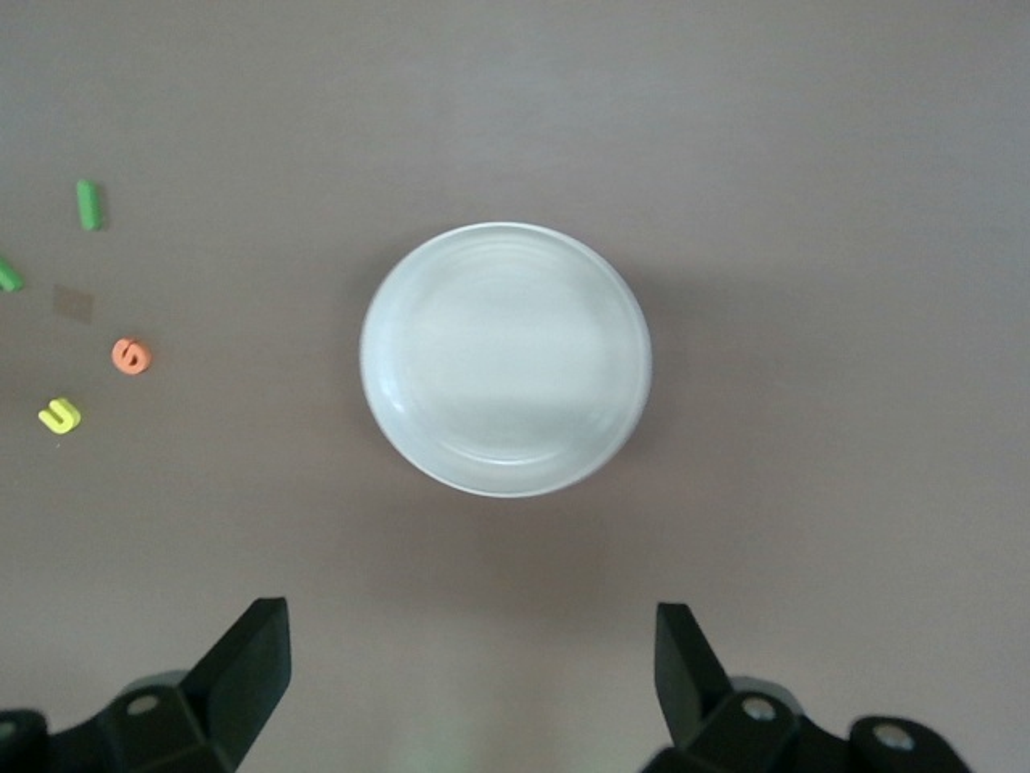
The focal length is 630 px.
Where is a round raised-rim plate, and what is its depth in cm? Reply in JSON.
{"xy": [506, 345], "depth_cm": 44.8}
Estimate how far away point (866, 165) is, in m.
0.402
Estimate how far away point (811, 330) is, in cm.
43.7
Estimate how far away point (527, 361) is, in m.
0.451
